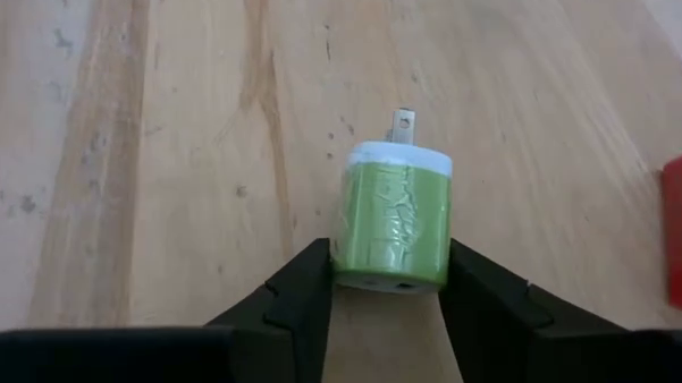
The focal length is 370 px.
How far is the point at [477, 168] away from the point at [631, 183] in cm? 5.7 centimetres.
Of the two, the point at [631, 183] and the point at [205, 306], which one is farther back? The point at [631, 183].
How far from the camera would you say the point at [675, 325] is in cm? 10.9 centimetres.
Depth of the point at [305, 211] from the viewer in cm? 11.4 centimetres.
